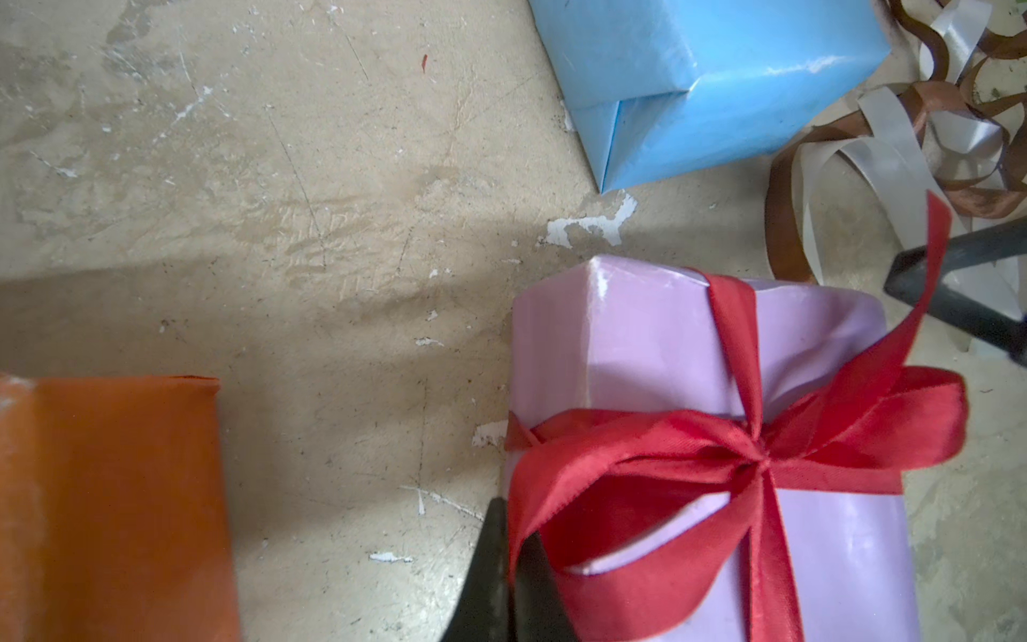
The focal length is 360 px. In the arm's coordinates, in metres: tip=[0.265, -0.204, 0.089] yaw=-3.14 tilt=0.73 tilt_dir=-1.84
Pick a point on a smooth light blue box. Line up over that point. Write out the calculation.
Smooth light blue box: pixel (693, 83)
Spot straight below the gripper: (471, 471)
Error right in the image ≈ 0.072 m
Error up in the image ≈ 0.143 m
Image right, in the arm's axes = (cos(yaw), sin(yaw)) = (cos(-3.14), sin(-3.14)) = (-1.000, -0.002)
Image up, in the arm's axes = (-sin(yaw), cos(yaw)) = (0.002, -1.000)
Move = error right · image right + error up · image up = 0.072 · (-1.000, -0.002) + 0.143 · (0.002, -1.000) = (-0.072, -0.143) m
Target = tip + move = (0.265, -0.204) + (-0.072, -0.143) = (0.193, -0.347) m
Length of the move = √((-0.072)² + (-0.143)²) = 0.160 m
Lined up before moving (within 0.02 m)? 0.160 ≥ 0.02, so no
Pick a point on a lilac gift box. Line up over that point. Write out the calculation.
Lilac gift box: pixel (615, 333)
Spot straight below the gripper: (471, 471)
Error right in the image ≈ 0.032 m
Error up in the image ≈ 0.049 m
Image right, in the arm's axes = (cos(yaw), sin(yaw)) = (cos(-3.14), sin(-3.14)) = (-1.000, -0.002)
Image up, in the arm's axes = (-sin(yaw), cos(yaw)) = (0.002, -1.000)
Move = error right · image right + error up · image up = 0.032 · (-1.000, -0.002) + 0.049 · (0.002, -1.000) = (-0.032, -0.049) m
Target = tip + move = (0.265, -0.204) + (-0.032, -0.049) = (0.233, -0.253) m
Length of the move = √((-0.032)² + (-0.049)²) = 0.059 m
Lined up before moving (within 0.02 m)? 0.059 ≥ 0.02, so no
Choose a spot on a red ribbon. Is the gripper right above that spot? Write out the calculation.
Red ribbon: pixel (611, 471)
Spot straight below the gripper: (471, 471)
Error right in the image ≈ 0.025 m
Error up in the image ≈ 0.012 m
Image right, in the arm's axes = (cos(yaw), sin(yaw)) = (cos(-3.14), sin(-3.14)) = (-1.000, -0.002)
Image up, in the arm's axes = (-sin(yaw), cos(yaw)) = (0.002, -1.000)
Move = error right · image right + error up · image up = 0.025 · (-1.000, -0.002) + 0.012 · (0.002, -1.000) = (-0.025, -0.012) m
Target = tip + move = (0.265, -0.204) + (-0.025, -0.012) = (0.240, -0.216) m
Length of the move = √((-0.025)² + (-0.012)²) = 0.028 m
Lined up (within 0.02 m)? 0.028 ≥ 0.02, so no
